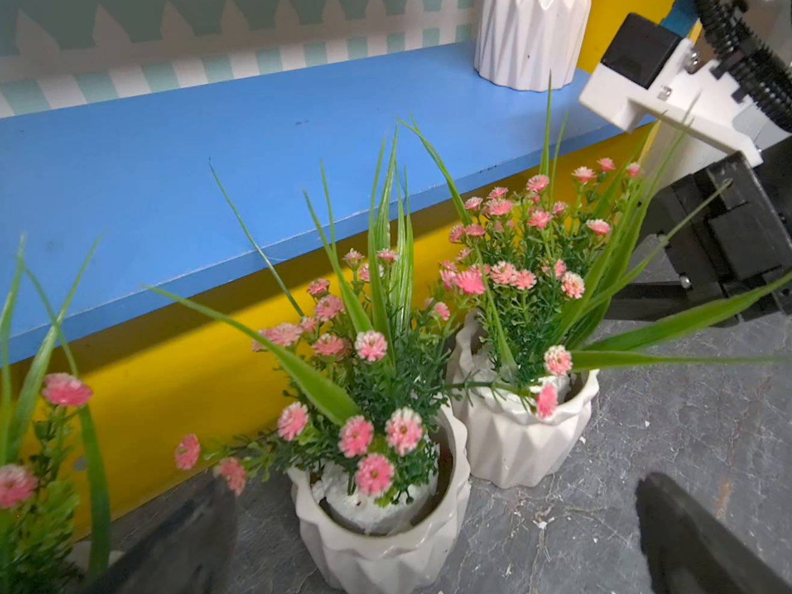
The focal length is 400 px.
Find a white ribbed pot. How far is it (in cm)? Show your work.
Location: (535, 1)
Edge pixels: (479, 16), (585, 31)
Size in pixels = √((585 − 479)² + (31 − 16)²) = 107 px
True size ≈ 8.6 cm
Depth = focal length × true size / size in pixels = 400 × 8.6 / 107 = 32.1 cm
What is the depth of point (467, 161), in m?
0.254
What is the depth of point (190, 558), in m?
0.078
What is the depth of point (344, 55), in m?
0.556
